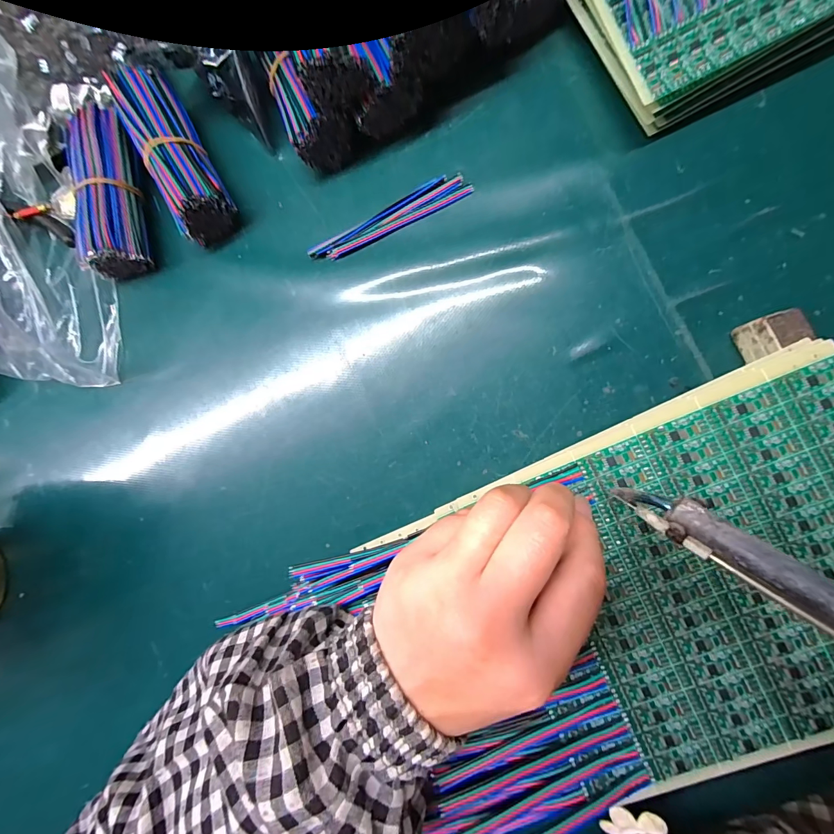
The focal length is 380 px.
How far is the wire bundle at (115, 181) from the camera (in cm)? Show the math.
Edges: (88, 102), (122, 281)
Actual span ~ 12.5 cm
Apparent span = sqrt((122 - 88)**2 + (281 - 102)**2) = 182 px
Distance = focal length * actual span / apparent span = 380 * 12.5 / 182 = 26.1 cm
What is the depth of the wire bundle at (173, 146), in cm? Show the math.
Edges: (124, 66), (219, 246)
Actual span ~ 13.4 cm
Apparent span = sqrt((219 - 124)**2 + (246 - 66)**2) = 204 px
Distance = focal length * actual span / apparent span = 380 * 13.4 / 204 = 25.0 cm
